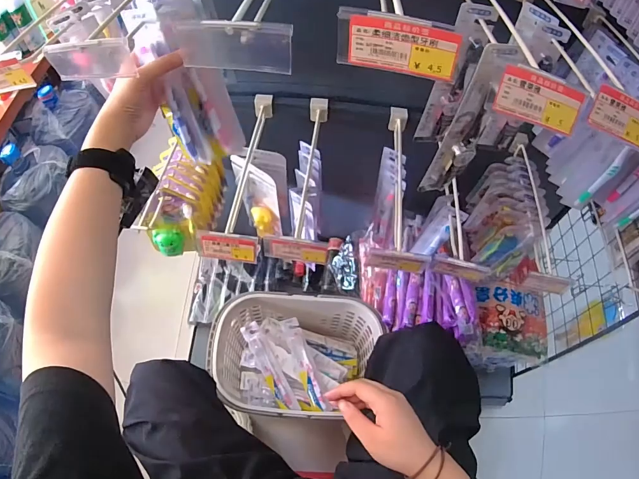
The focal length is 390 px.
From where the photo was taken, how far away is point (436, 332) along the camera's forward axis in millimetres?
601

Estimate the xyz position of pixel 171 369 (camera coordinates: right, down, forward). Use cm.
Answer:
(-23.1, 20.2, 55.9)

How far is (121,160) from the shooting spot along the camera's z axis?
1.117 feet

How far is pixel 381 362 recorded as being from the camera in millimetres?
637

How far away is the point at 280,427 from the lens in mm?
977

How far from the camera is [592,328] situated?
685 millimetres

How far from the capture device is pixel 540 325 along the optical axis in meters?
0.813

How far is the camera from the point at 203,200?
615 millimetres

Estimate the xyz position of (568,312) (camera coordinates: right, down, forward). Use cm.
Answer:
(60.5, 15.2, 79.4)

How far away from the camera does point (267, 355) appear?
86.0 centimetres

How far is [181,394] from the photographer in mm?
524

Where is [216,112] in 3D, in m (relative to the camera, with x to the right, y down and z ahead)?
(-0.118, -0.153, 0.438)
